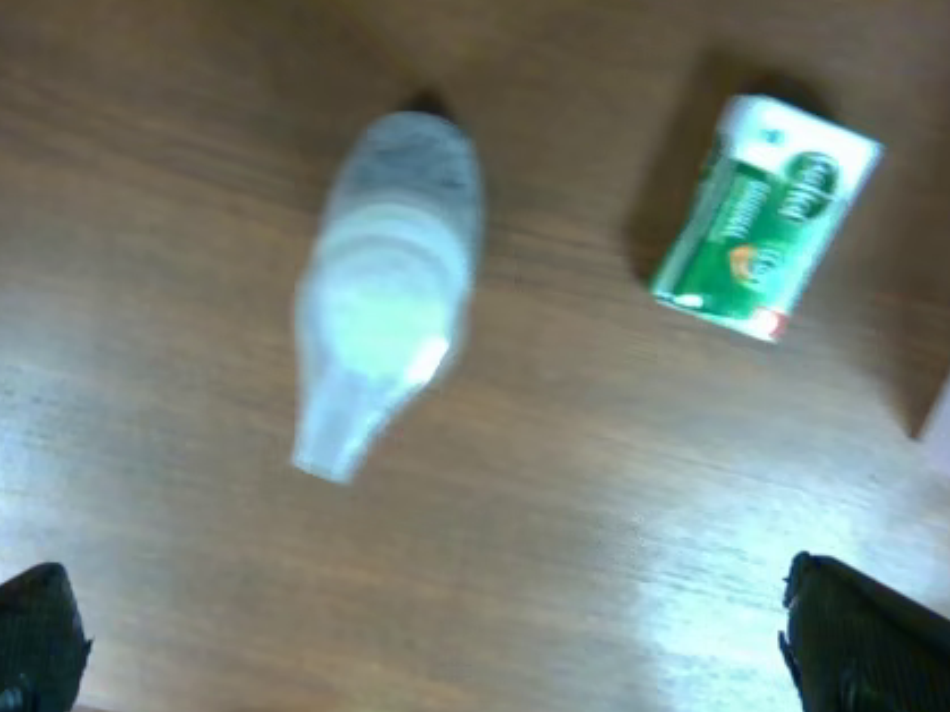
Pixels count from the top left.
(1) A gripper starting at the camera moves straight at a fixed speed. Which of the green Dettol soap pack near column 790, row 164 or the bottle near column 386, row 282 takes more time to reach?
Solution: the green Dettol soap pack
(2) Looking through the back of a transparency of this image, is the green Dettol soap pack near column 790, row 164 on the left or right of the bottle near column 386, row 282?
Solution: left
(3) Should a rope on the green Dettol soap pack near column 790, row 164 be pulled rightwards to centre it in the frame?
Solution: no
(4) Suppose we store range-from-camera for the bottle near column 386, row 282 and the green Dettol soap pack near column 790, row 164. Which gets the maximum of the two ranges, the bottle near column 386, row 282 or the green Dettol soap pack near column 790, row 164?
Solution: the green Dettol soap pack
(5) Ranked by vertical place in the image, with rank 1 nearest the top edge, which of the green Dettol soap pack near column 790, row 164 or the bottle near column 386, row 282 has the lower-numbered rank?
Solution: the green Dettol soap pack
